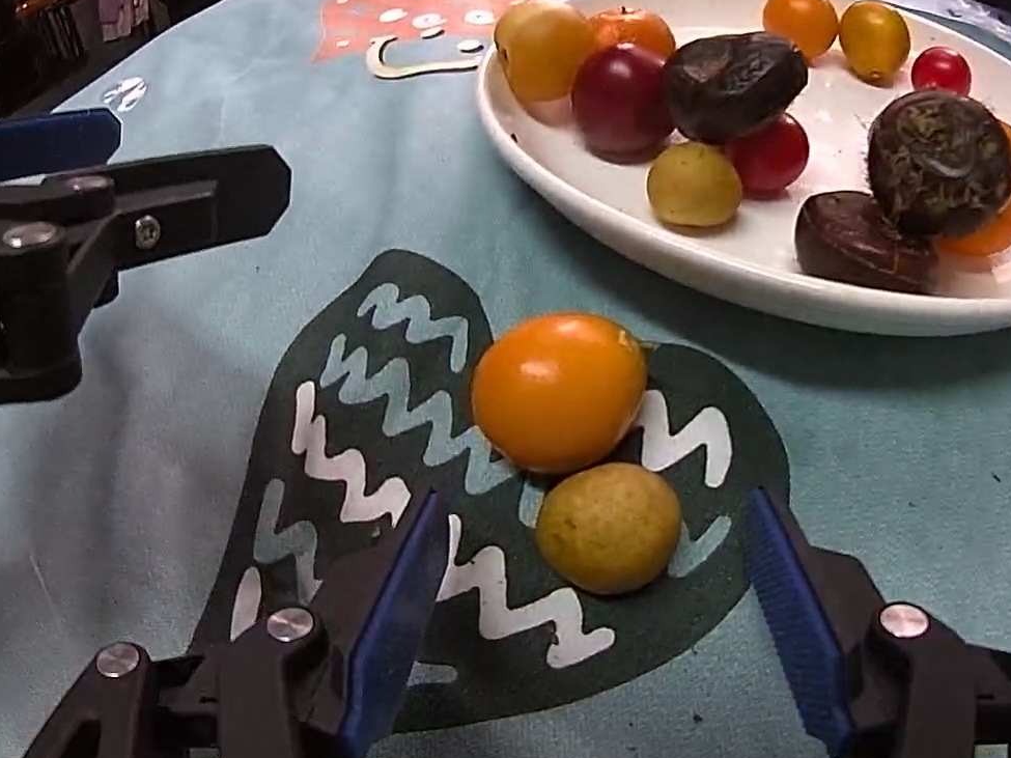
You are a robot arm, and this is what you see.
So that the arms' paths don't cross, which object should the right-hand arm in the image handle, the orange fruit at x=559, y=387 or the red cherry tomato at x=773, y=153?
The red cherry tomato
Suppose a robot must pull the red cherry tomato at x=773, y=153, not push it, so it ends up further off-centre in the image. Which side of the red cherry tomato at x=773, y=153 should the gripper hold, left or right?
Right
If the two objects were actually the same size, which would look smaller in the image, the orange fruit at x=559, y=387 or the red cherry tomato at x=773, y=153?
The red cherry tomato
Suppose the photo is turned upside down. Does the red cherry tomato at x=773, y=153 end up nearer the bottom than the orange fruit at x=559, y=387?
Yes
